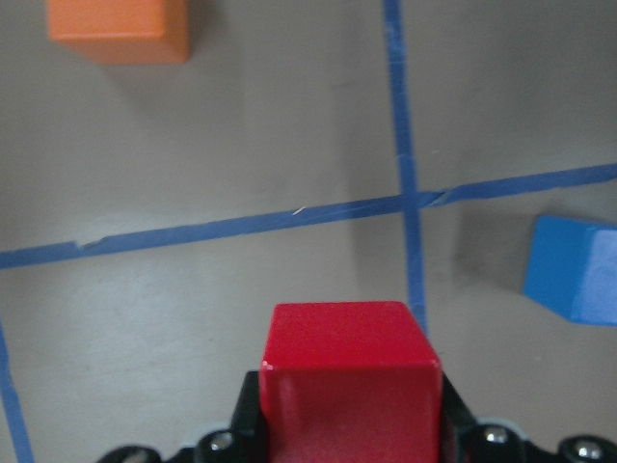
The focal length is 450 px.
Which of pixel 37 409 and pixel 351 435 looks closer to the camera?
pixel 351 435

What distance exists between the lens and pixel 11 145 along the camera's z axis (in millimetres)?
244

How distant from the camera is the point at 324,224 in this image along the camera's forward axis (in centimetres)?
25.7

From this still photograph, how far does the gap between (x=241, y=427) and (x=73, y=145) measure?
7.71 inches

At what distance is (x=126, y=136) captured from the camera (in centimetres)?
24.6

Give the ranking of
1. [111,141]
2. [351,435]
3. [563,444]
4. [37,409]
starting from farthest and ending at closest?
[37,409], [111,141], [351,435], [563,444]

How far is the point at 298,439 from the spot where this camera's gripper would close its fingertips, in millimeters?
36

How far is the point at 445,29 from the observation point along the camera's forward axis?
0.245 meters

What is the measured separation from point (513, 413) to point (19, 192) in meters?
0.320

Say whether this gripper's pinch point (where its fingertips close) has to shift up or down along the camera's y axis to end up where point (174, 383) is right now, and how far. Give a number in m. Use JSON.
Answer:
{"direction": "down", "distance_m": 0.033}

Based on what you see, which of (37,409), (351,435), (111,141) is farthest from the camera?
(37,409)

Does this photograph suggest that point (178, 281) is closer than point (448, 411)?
No

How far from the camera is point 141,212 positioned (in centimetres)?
25.2

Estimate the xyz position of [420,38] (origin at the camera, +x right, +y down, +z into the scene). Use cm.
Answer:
(6.0, -10.6, 24.5)

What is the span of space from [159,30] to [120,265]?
131 mm

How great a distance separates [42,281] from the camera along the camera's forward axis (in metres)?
0.255

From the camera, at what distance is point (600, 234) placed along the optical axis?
21.5cm

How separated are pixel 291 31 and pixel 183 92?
6.7 cm

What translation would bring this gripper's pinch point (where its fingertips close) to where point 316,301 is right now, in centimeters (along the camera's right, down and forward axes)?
(-0.8, -1.7, 10.3)

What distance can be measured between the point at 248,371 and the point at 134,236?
13.5cm

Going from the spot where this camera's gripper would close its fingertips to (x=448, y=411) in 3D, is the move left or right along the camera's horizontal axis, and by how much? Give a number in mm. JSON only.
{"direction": "right", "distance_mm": 27}

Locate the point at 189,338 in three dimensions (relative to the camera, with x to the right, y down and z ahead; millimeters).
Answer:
(-71, 63, 263)

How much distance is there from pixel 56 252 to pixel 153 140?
85 millimetres

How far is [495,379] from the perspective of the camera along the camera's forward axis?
276mm

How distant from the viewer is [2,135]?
0.796 ft

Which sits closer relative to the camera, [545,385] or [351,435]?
[351,435]

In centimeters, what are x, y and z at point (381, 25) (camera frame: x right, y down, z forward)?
(3.8, -11.2, 24.3)
